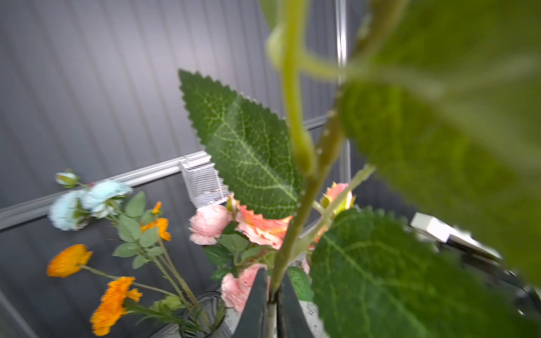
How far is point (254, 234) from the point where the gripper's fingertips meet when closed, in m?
0.115

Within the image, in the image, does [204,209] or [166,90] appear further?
[166,90]

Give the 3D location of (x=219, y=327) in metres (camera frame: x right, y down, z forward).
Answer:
(-0.100, 0.293, 0.372)

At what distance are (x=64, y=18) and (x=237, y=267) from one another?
0.562 metres

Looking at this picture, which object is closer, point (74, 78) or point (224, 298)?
point (224, 298)

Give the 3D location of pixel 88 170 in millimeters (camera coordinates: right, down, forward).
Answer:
(-425, 5, 442)

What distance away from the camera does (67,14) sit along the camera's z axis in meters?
0.379

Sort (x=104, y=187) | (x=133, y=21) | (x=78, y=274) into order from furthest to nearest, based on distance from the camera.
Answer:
1. (x=78, y=274)
2. (x=133, y=21)
3. (x=104, y=187)

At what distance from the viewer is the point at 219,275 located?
1.010ft

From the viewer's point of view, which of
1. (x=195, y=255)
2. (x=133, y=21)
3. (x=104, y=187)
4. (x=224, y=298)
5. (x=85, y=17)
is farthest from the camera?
(x=195, y=255)

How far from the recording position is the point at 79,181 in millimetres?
435

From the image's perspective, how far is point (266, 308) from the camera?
2.75 inches

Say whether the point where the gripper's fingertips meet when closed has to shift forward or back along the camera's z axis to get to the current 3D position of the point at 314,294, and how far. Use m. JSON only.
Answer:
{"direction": "back", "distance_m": 0.023}

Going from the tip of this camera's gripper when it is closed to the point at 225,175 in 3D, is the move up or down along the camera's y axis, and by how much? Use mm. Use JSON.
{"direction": "up", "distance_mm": 48}

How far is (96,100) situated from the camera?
0.427 m

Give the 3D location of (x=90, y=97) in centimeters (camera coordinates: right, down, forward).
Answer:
(-40.0, -14.8, 42.1)

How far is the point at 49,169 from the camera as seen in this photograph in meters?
0.407

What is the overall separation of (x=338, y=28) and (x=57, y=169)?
101.7 cm

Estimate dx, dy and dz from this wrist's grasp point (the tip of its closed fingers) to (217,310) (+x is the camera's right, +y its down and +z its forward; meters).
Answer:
(-0.111, 0.230, 0.305)

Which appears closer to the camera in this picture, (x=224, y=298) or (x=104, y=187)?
(x=224, y=298)

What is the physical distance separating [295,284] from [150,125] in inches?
19.52

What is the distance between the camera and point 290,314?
0.065m

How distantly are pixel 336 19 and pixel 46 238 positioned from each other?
3.718ft

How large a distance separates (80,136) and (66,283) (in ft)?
1.095

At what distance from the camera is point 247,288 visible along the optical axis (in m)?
0.261

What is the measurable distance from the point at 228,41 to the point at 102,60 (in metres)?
0.314

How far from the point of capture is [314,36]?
0.745m
